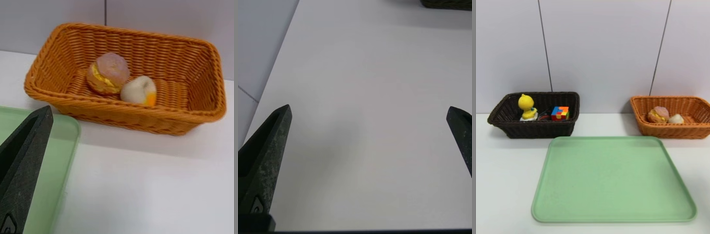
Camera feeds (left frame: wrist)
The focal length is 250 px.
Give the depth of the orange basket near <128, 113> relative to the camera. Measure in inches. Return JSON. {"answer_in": 13.7}
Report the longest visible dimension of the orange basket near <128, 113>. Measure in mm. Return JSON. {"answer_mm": 295}
